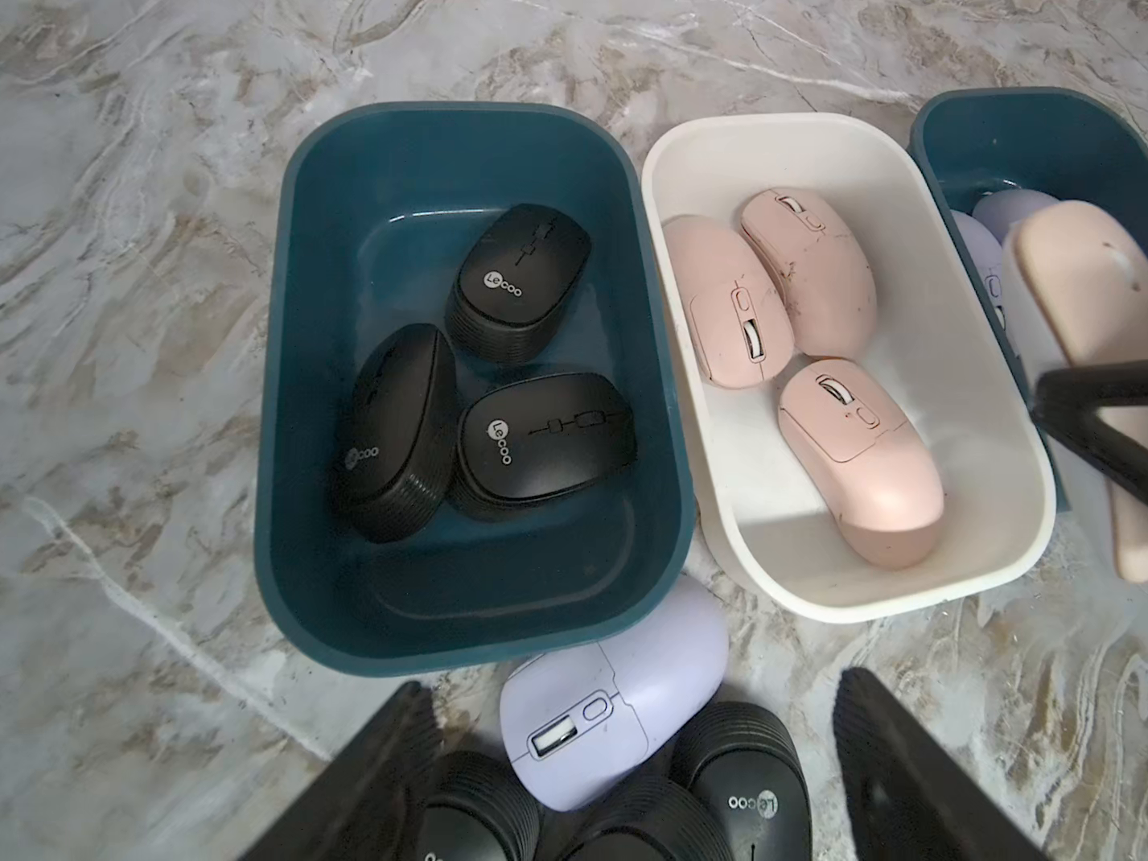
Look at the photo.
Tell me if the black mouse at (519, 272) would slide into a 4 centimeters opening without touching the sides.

no

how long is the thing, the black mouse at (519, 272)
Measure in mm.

Estimated 91 millimeters.

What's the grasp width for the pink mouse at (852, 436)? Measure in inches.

Maybe 2.2 inches.

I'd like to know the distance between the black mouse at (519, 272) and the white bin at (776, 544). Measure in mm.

Just about 188 millimeters.

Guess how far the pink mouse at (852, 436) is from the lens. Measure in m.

Approximately 0.273 meters.

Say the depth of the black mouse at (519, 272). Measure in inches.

It's about 11.1 inches away.

